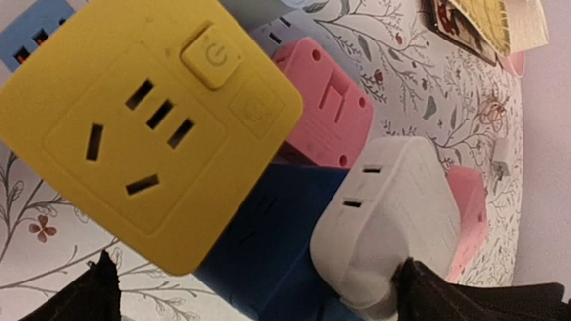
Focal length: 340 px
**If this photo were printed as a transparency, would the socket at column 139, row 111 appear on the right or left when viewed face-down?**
right

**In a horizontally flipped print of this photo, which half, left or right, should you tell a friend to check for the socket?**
right

